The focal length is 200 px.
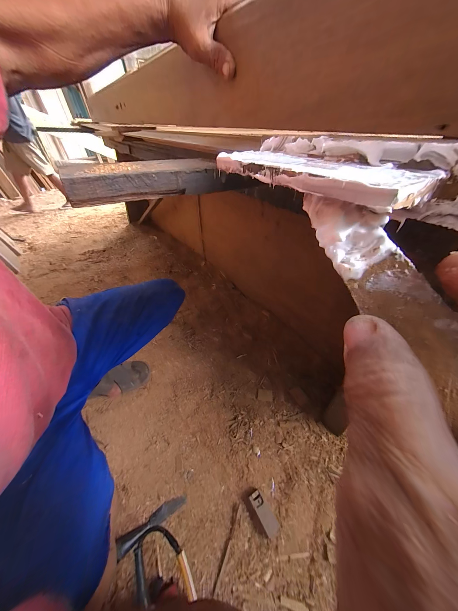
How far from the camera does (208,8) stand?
251 millimetres

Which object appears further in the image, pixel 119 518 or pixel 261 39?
pixel 119 518

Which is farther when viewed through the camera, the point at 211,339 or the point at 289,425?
the point at 211,339

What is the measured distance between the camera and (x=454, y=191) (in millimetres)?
99

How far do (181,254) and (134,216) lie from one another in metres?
0.787

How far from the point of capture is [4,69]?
0.239 meters

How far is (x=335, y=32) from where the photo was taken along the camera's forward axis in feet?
0.553

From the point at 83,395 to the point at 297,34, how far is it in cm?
64.9

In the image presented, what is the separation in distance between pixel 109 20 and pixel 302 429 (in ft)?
2.877

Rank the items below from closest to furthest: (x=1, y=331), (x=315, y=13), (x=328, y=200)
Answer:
(x=328, y=200), (x=315, y=13), (x=1, y=331)

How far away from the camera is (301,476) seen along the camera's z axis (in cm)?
51.1

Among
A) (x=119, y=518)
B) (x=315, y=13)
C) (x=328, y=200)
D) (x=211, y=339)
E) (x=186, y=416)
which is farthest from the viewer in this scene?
(x=211, y=339)

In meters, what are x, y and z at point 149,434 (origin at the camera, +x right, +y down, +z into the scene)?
(-0.240, 0.388, 0.596)

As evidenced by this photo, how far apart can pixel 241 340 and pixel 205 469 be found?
1.442 ft

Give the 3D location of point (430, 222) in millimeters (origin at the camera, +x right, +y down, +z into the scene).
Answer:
(111, -46, 110)

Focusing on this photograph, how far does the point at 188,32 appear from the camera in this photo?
10.12 inches

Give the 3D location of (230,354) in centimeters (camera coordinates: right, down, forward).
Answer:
(0.4, 19.8, 79.9)

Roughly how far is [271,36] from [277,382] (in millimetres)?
745

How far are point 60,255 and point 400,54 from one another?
1.883 meters

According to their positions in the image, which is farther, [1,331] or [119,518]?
[119,518]

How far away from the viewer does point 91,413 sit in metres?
0.617

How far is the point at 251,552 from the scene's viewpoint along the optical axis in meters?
0.407

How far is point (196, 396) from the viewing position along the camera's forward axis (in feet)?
2.233
